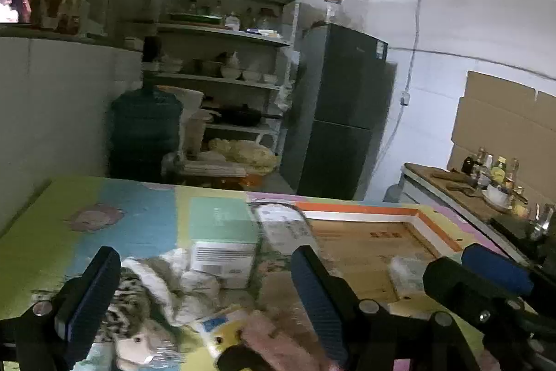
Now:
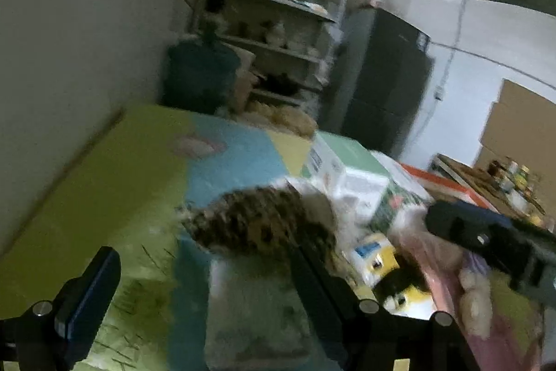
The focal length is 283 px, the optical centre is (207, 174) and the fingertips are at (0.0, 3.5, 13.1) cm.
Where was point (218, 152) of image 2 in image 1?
[114, 221]
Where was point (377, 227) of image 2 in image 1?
[251, 290]
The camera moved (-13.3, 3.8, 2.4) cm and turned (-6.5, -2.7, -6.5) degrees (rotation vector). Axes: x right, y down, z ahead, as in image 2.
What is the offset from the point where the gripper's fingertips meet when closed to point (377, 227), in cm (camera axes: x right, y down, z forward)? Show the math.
Same point in image 1: (251, 290)
Lens distortion: too large to triangulate
Estimated depth ≈ 25.7 cm
Right of the camera ≈ 18.0 cm
Down from the camera ≈ 5.6 cm
From the fingertips = (right, down, depth) − fingertips = (18.0, 5.6, 25.7) − (0.0, 3.5, 13.1) = (18.0, 2.1, 12.6) cm
Would closing now pinch that exact spot? no
